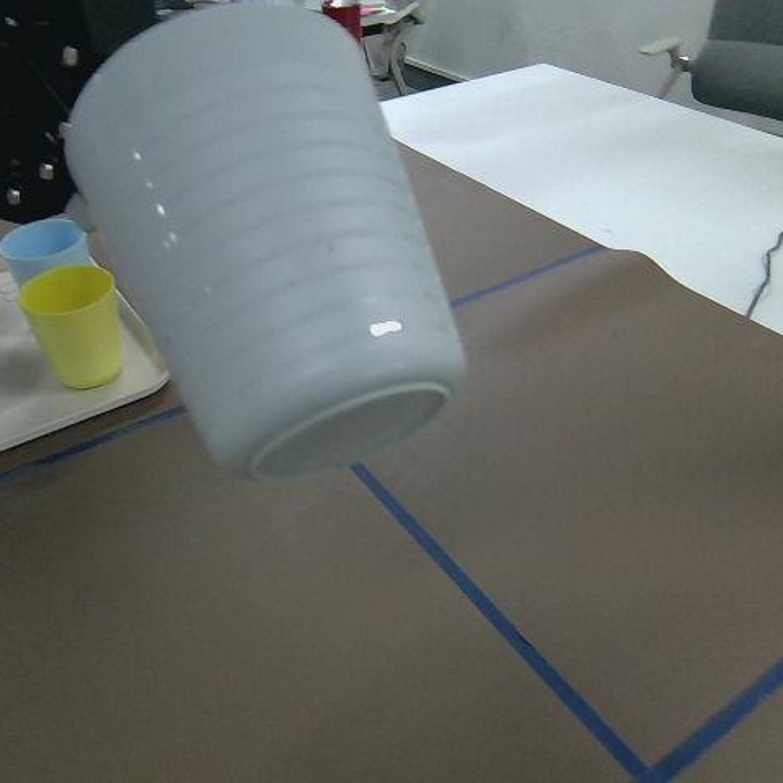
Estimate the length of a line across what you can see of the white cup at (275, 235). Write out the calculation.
Actual size ≈ 7.8 cm
Edges: (124, 292), (409, 186)
Size in the image = √((409 − 124)² + (292 − 186)²) = 304 px
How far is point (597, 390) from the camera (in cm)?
61.3
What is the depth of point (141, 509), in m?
0.533
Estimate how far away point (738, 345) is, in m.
0.651
